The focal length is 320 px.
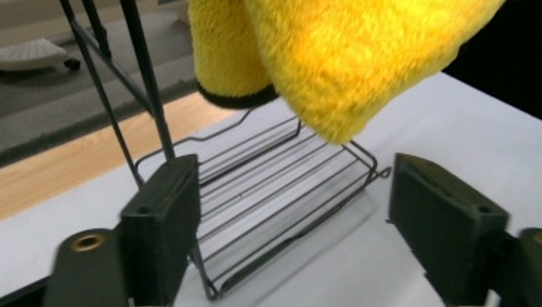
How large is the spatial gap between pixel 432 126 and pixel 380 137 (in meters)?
0.081

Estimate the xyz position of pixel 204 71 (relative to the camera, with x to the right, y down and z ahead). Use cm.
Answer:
(-2.6, -3.2, 12.5)

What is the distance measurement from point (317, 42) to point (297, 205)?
23.6cm

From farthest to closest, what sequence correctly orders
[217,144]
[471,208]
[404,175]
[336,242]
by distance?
[217,144], [336,242], [404,175], [471,208]

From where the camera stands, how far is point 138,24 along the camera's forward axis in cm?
9.7

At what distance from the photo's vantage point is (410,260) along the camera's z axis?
29.5 cm

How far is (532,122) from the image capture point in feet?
1.500

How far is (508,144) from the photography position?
0.420 metres

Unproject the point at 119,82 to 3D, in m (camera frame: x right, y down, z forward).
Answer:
(-0.716, -0.336, 1.499)

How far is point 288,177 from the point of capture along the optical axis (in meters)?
0.356

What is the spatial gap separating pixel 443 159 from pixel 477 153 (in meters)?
0.050

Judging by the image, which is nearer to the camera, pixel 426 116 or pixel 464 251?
pixel 464 251

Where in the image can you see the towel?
(348, 46)

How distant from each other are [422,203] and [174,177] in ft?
0.217

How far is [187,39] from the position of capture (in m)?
1.844

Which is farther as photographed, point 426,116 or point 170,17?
point 170,17

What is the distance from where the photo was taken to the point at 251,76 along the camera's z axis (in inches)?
5.00

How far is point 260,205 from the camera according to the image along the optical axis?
0.327 m
